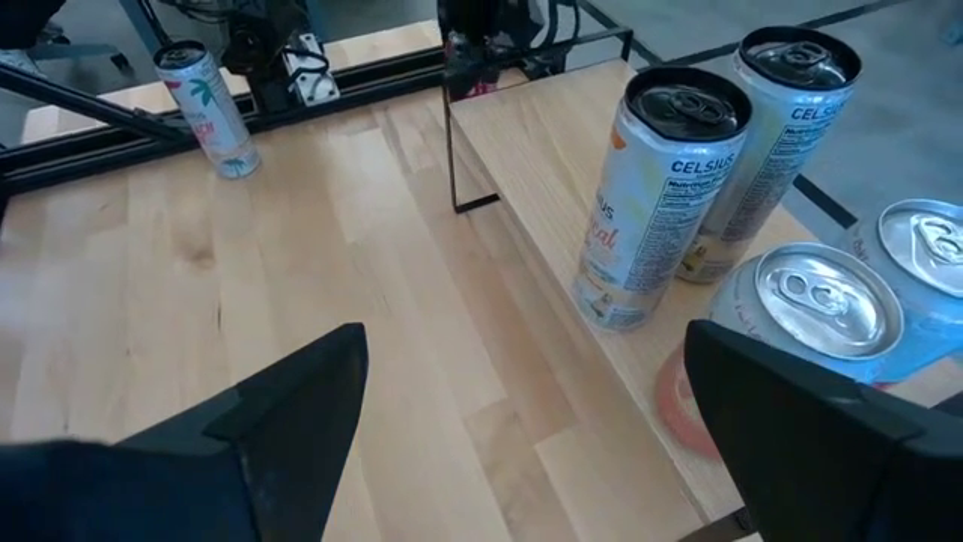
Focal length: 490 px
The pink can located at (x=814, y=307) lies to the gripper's right.
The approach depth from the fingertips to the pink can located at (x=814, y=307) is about seven centimetres.
